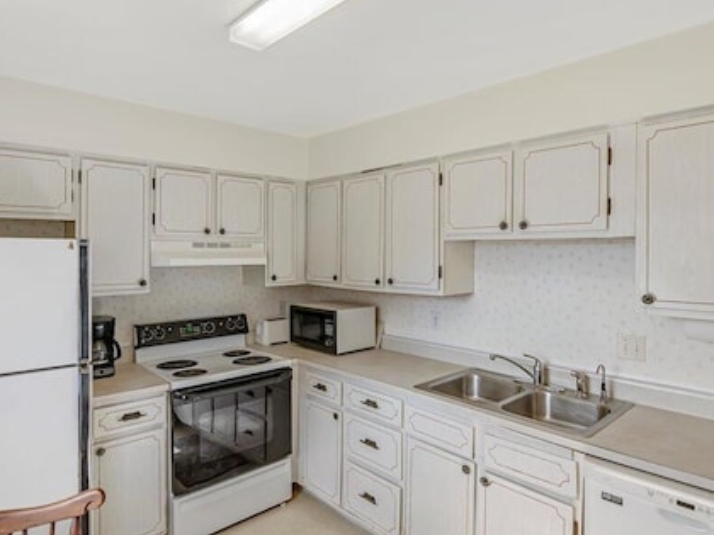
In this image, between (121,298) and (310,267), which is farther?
(310,267)

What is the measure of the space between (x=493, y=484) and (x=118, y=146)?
2.62 metres

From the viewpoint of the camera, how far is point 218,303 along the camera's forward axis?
3.36 metres

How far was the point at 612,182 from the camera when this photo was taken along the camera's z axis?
2.02 m

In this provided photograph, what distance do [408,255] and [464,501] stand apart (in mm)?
1310

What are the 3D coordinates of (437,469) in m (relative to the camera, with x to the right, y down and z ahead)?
(0.38, 0.96, 2.32)

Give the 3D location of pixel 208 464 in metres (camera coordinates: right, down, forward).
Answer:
(-0.83, 1.09, 2.66)

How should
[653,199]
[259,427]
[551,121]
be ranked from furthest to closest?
[259,427] → [551,121] → [653,199]

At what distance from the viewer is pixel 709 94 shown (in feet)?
5.90

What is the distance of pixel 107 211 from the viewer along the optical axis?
2593mm

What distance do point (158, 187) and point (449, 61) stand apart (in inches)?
71.1

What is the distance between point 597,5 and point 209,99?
201 centimetres

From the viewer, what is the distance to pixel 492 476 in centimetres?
211

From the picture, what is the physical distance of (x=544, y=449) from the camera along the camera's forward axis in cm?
193

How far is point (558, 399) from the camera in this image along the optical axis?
2.39 metres

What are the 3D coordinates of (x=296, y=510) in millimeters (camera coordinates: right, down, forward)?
(-377, 1487, 2978)

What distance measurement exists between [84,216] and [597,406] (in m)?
2.77

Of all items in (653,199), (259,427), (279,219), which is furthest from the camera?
(279,219)

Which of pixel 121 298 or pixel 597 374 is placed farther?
pixel 121 298

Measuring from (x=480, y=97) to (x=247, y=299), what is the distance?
2.13m

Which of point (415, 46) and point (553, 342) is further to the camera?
point (553, 342)

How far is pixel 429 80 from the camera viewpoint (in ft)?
7.91

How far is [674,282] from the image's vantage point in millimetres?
1875
